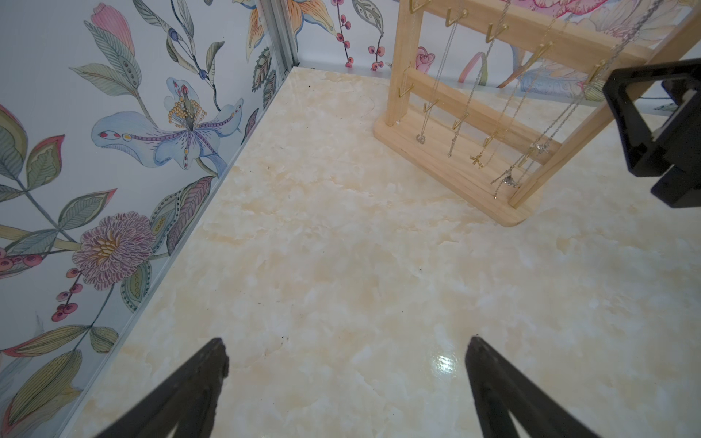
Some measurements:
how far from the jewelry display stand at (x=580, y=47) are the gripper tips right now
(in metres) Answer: Around 0.260 metres to the jewelry display stand at (x=580, y=47).
